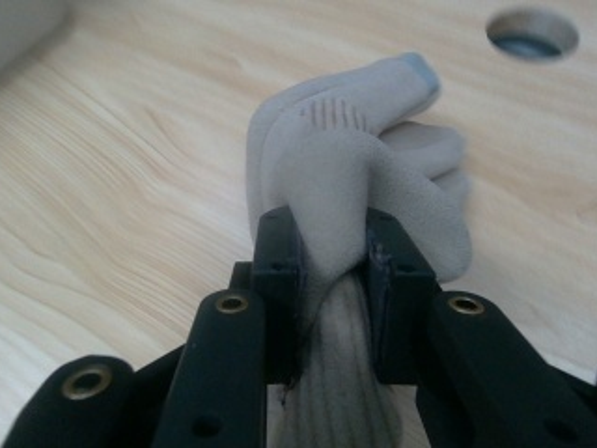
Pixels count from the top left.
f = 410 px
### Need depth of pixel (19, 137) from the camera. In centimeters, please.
roughly 23.4 cm

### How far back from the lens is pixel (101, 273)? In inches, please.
roughly 7.2 in

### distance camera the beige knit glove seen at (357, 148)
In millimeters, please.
roughly 119 mm

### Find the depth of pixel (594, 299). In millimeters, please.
roughly 161 mm

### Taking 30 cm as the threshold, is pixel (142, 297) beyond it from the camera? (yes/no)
no

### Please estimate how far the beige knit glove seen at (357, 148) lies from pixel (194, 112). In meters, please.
roughly 0.142 m

